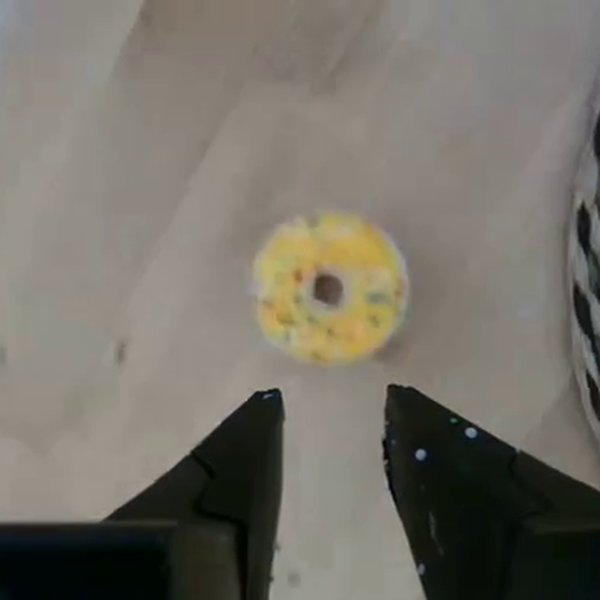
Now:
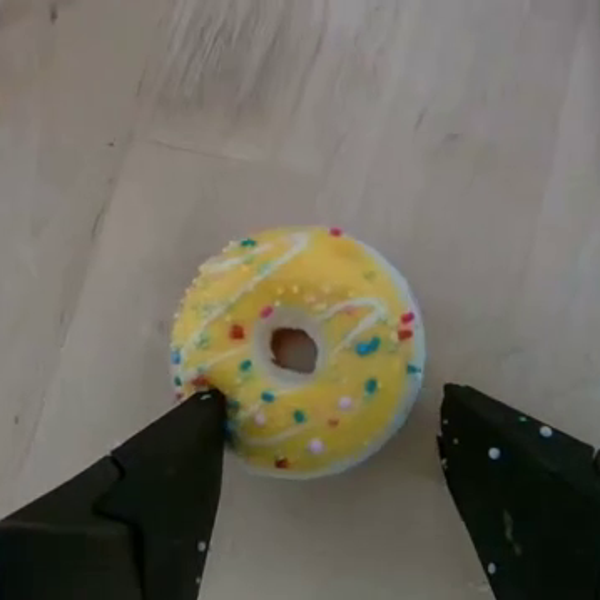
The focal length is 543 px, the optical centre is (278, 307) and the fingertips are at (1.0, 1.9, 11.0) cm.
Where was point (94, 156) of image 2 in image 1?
[213, 97]
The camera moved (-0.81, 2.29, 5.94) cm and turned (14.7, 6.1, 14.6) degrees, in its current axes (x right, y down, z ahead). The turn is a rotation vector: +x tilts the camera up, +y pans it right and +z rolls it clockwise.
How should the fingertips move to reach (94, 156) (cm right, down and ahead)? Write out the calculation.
Match in image 1: (213, 97)
Lens distortion: small
Corrected for the turn = (213, 97) rotated by (-14.7, -6.1, -14.6) degrees = (127, 271)
Shift in y = 271 - 156 = 115 px
Pixels from centre = 271 - 307 = -36 px
Depth = (focal length × move down - pixels from centre × move ahead) / shift = (543 × 2.29 - (-36) × 5.94) / 115 = (1243.47 - (-213.84)) / 115 = 1457.31 / 115 = 12.7 cm
Right of the camera = (x - centre x) × depth / focal length = (94 - 278) × 12.7 / 543 = -4.3 cm
Down from the camera = (y - centre y) × depth / focal length = (156 - 307) × 12.7 / 543 = -3.5 cm
Offset = (right, down, depth) - fingertips = (-4.3, -3.5, 12.7) - (1.0, 1.9, 11.0) = (-5.3, -5.4, 1.7) cm
If I closed now, would that point be between the fingertips? no
